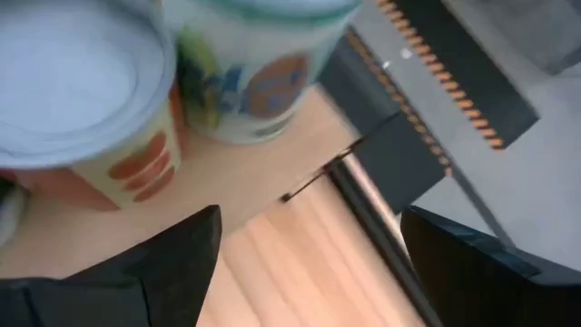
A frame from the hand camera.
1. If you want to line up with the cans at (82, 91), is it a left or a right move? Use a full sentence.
For alignment with the cans at (82, 91), the direction of travel is left.
